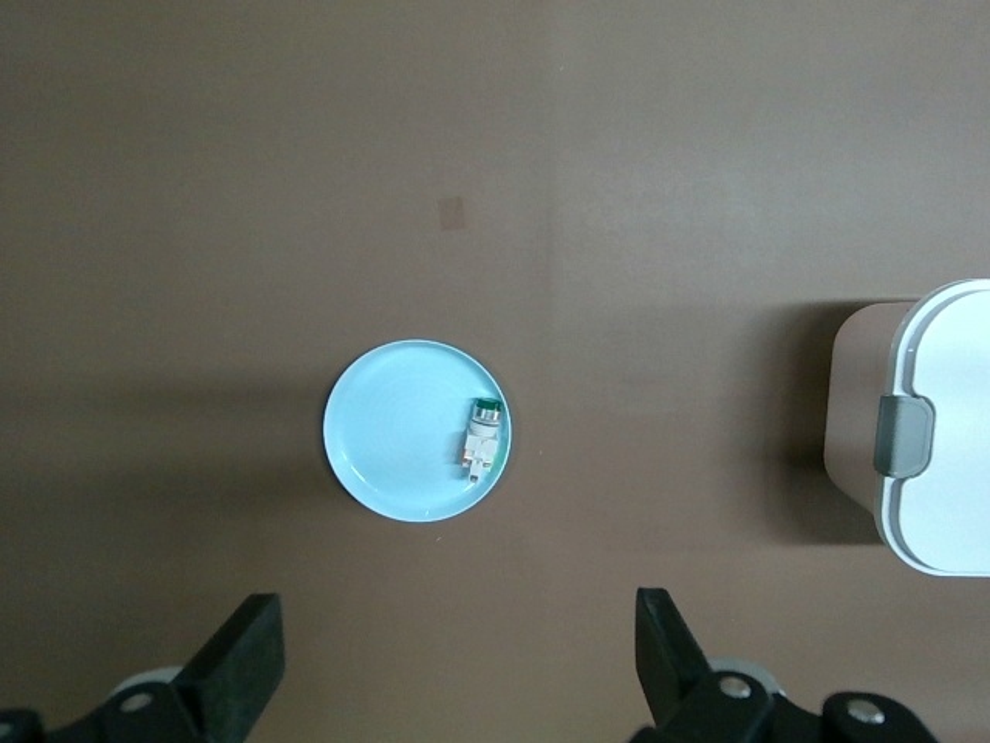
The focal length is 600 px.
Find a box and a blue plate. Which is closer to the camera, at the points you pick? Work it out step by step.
Box: at (935, 451), depth ≈ 46.1 cm
Blue plate: at (387, 440), depth ≈ 60.4 cm
Comparison: 46.1 < 60.4
Closer to the camera: box
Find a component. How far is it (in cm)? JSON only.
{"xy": [483, 440], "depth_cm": 57.4}
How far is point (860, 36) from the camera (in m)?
0.557
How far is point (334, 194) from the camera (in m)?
0.570
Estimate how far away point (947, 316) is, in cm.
44.5
